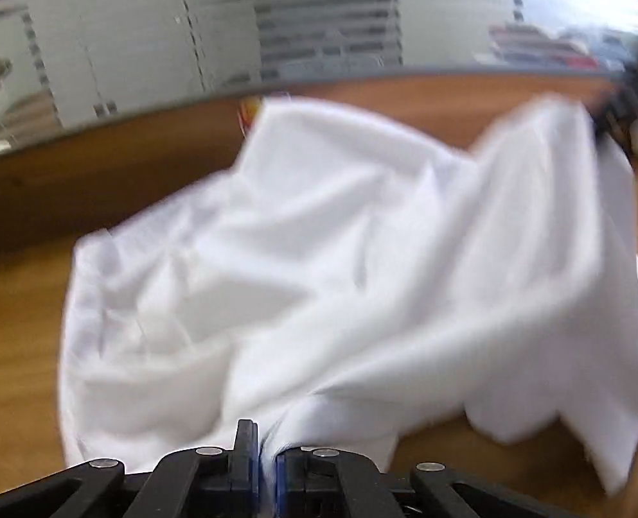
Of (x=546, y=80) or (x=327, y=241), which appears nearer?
(x=327, y=241)

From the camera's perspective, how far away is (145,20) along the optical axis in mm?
443

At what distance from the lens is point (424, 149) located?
1.288 ft

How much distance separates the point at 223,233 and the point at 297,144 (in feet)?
0.349

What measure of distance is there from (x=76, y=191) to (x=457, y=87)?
1.564 feet

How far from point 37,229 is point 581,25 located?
29.98 inches

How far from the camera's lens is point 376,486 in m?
0.077

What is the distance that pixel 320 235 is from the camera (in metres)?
0.358

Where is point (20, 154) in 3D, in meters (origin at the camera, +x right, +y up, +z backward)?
(-0.347, 0.132, -0.480)

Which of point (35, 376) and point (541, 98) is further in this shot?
point (541, 98)

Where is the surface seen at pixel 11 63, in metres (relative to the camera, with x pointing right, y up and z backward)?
(-0.330, 0.226, -0.419)

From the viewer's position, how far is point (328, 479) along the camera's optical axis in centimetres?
8.8

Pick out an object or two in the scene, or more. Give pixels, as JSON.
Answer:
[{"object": "white garment", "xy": [336, 276]}]

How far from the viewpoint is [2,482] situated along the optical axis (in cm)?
25.9

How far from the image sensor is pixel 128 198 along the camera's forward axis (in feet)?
1.781

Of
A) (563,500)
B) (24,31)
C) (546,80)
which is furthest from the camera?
(546,80)

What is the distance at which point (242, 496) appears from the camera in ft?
0.275

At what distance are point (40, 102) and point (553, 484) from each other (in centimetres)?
59.4
